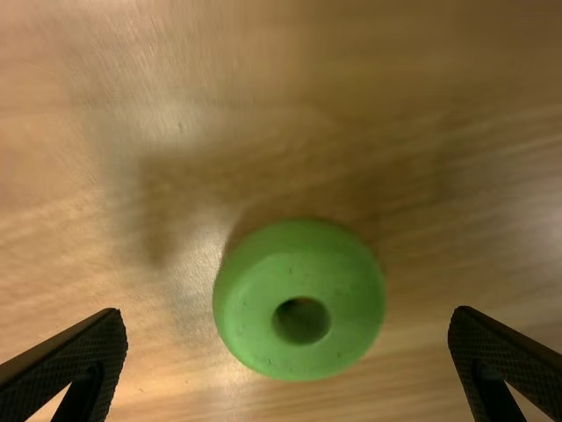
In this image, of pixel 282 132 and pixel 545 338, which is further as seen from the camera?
pixel 545 338

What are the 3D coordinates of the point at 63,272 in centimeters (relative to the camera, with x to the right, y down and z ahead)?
(-7.3, 2.1, 11.2)

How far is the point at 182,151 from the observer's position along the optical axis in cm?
9.9

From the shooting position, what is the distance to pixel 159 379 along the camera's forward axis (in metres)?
0.132

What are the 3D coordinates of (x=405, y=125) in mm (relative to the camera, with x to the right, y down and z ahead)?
(35, -24, 99)

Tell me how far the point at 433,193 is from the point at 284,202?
47 mm

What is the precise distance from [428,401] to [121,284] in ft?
0.433

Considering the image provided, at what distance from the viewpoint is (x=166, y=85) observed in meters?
0.092

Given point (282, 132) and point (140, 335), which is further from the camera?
point (140, 335)

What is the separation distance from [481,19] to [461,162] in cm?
3.9

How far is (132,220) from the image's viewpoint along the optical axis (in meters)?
0.106

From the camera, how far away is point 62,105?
93 millimetres

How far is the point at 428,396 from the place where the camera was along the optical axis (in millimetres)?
143

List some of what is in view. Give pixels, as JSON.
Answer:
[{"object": "light green ring", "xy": [299, 300]}]

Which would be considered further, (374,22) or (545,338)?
(545,338)

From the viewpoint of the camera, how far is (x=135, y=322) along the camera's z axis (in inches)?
4.77

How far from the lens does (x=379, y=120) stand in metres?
0.099

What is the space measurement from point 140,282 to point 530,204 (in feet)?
0.431
